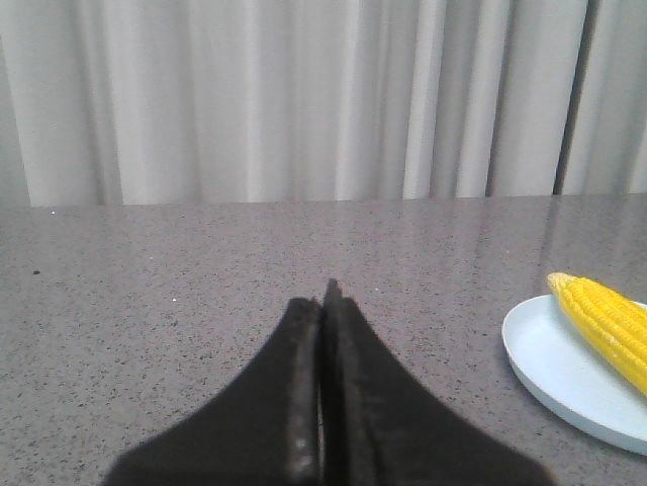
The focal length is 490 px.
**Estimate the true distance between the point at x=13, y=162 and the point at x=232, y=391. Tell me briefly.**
Roughly 75.3 centimetres in a straight line.

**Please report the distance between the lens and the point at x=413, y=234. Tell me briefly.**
64.1 centimetres from the camera.

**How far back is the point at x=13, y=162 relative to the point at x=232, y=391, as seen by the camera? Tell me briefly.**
Roughly 61.7 centimetres farther from the camera.

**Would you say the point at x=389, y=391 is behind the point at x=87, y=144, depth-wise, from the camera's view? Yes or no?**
no

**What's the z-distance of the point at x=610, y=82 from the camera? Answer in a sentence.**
The camera is 75.6 centimetres from the point at x=610, y=82.

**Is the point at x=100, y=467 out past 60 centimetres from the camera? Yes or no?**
no

